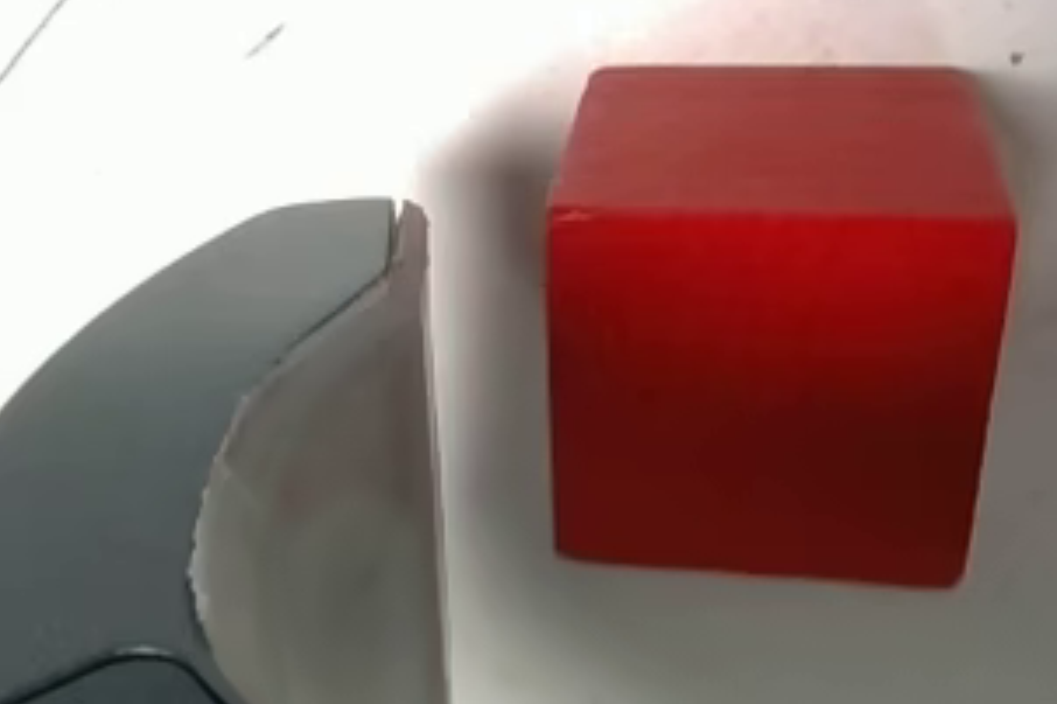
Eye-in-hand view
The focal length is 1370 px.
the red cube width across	0.039 m.
